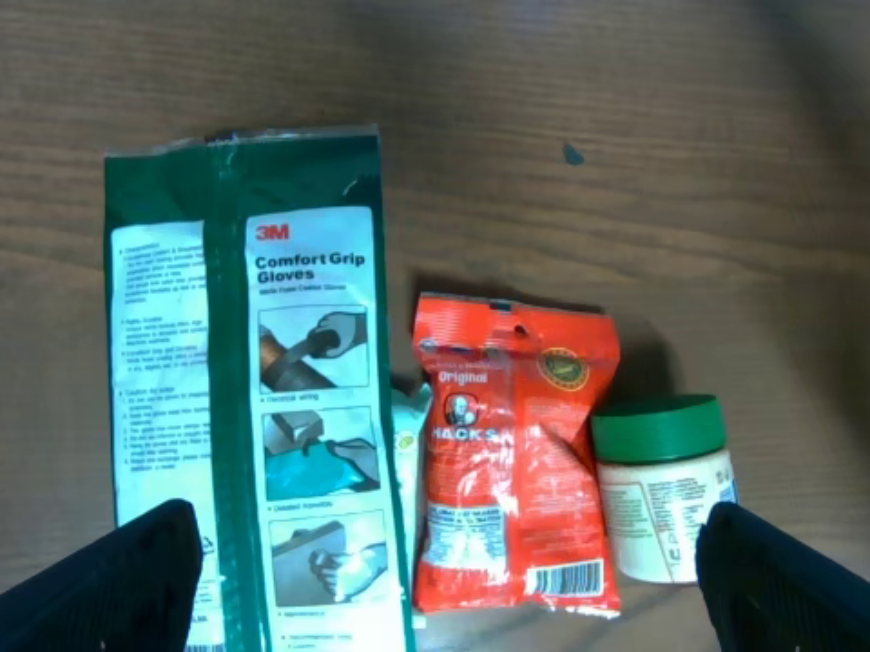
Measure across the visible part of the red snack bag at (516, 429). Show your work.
Physical size ≈ 15.3 cm
Opposite edges: (516, 305), (516, 604)
Size in pixels = 604 - 305 = 299 px
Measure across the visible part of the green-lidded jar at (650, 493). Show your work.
Physical size ≈ 6.3 cm
Opposite edges: (603, 500), (734, 481)
Size in pixels = sqrt((734 - 603)^2 + (500 - 481)^2) = 132 px
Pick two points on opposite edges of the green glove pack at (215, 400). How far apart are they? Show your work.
Physical size ≈ 13.0 cm
Opposite edges: (113, 409), (387, 386)
Size in pixels = sqrt((387 - 113)^2 + (409 - 386)^2) = 275 px
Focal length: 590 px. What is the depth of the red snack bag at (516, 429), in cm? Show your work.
Depth = focal length * physical size / size in pixels = 590 * 15.3 / 299 = 30.2 cm
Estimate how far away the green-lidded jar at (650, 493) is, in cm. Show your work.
Depth = focal length * physical size / size in pixels = 590 * 6.3 / 132 = 28.2 cm
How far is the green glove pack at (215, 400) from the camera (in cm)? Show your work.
Depth = focal length * physical size / size in pixels = 590 * 13.0 / 275 = 27.9 cm
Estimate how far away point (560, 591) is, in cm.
30.0
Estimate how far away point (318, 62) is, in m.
0.324
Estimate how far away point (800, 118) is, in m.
0.389
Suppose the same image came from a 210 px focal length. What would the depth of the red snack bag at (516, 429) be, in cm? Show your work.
Depth = focal length * physical size / size in pixels = 210 * 15.3 / 299 = 10.7 cm
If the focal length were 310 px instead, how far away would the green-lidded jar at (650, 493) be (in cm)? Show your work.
Depth = focal length * physical size / size in pixels = 310 * 6.3 / 132 = 14.8 cm
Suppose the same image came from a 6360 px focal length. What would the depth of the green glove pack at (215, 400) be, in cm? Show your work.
Depth = focal length * physical size / size in pixels = 6360 * 13.0 / 275 = 300.7 cm
